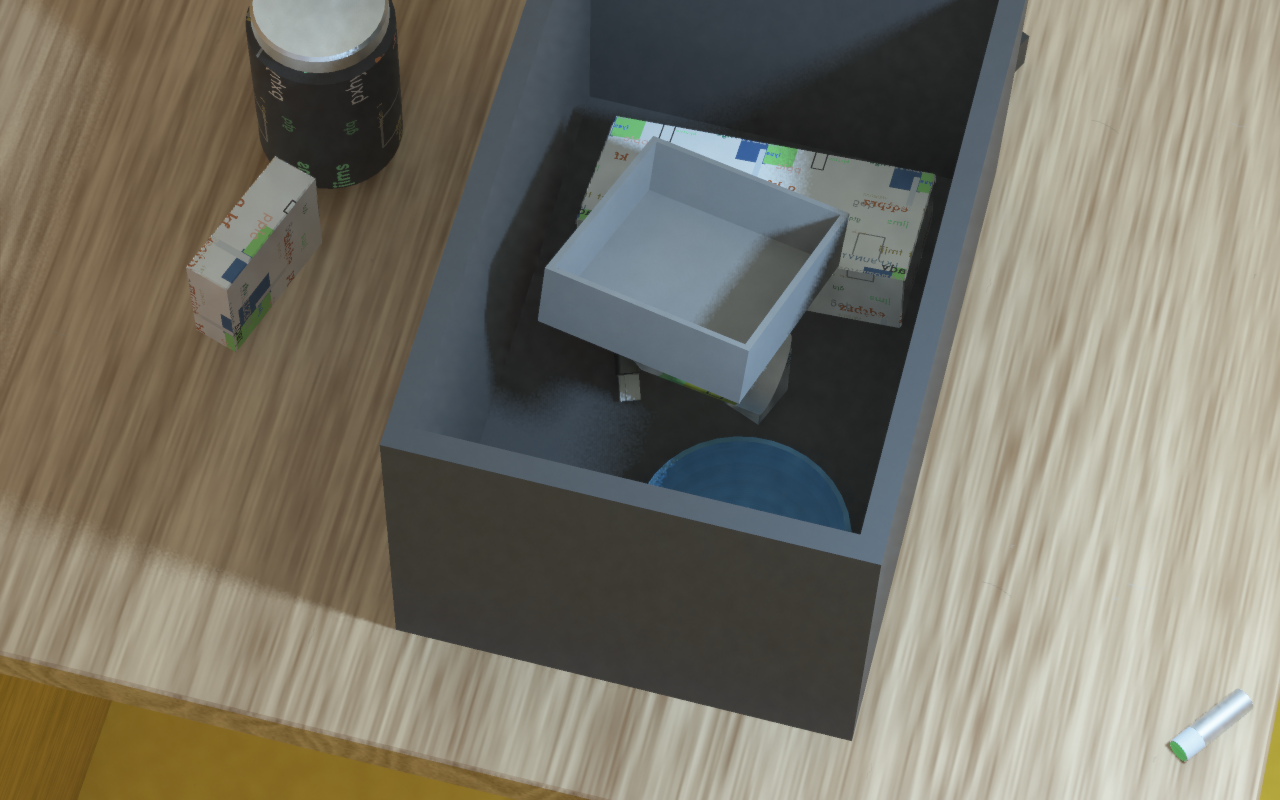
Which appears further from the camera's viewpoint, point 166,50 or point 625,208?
point 166,50

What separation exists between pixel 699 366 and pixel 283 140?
34.0cm

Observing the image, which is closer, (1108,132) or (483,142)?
(483,142)

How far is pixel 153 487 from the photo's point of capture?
2187mm

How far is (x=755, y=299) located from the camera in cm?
210.3

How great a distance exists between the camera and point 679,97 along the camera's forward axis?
90.15 inches

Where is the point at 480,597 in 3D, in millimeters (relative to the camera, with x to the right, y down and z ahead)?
(-86, 106, 2082)

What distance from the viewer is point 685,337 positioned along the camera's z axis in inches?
80.03

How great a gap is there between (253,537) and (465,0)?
1.251ft

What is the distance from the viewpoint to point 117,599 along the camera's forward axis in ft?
7.065

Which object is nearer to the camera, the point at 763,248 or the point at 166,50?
the point at 763,248

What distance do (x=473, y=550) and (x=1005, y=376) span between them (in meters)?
0.370

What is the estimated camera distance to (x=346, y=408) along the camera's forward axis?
221.3 cm

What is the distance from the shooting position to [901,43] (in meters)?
2.183

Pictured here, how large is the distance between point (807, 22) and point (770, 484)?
0.860 ft

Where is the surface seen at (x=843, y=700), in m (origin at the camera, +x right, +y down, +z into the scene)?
(0.109, 0.161, 2.077)

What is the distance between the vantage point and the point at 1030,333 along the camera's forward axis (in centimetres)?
224.5
